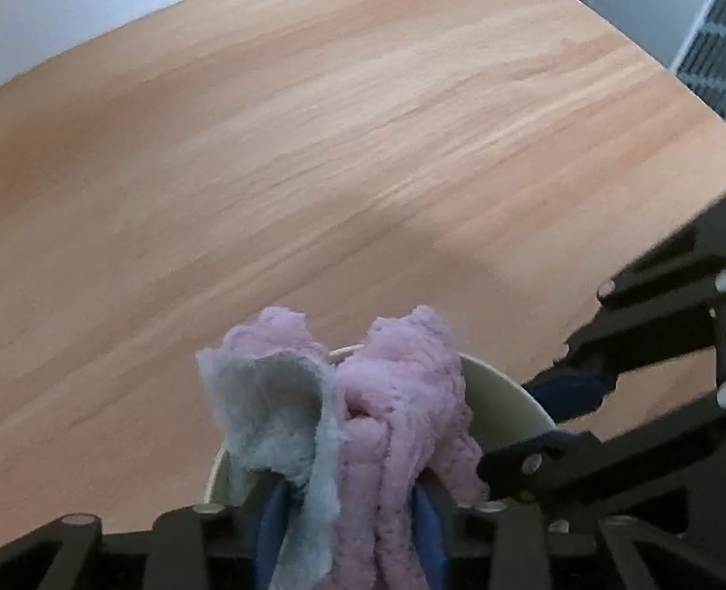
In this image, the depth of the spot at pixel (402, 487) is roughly 12.6 centimeters.
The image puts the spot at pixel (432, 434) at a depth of 13.6 centimeters.
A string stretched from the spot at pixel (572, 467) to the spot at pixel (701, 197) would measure 26.0 centimeters.
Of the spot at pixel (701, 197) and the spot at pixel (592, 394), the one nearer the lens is the spot at pixel (592, 394).
